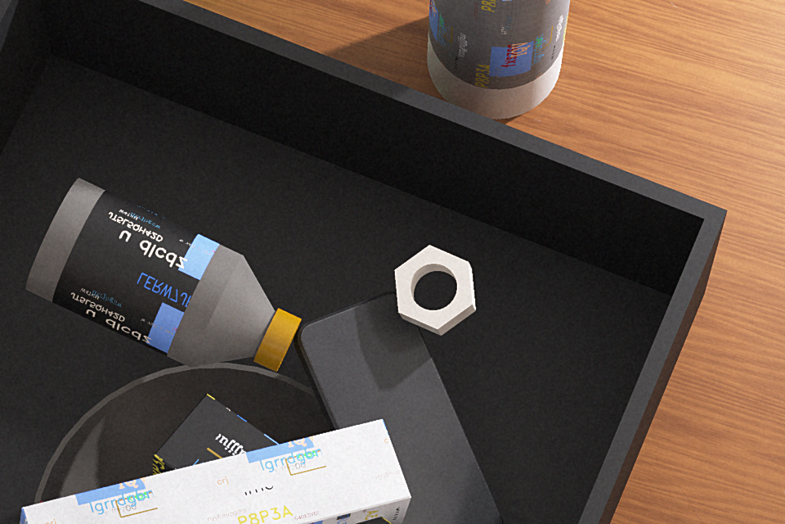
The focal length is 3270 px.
### Where along the depth axis is the nut at column 423, row 266, counting from the camera? No need to be exact.
6 feet

### Quick one: depth of the bottle at column 156, row 282? No need to be exact.
5 feet

### How far from the camera would you say point column 314, row 228 is? No need to be exact.
6 feet

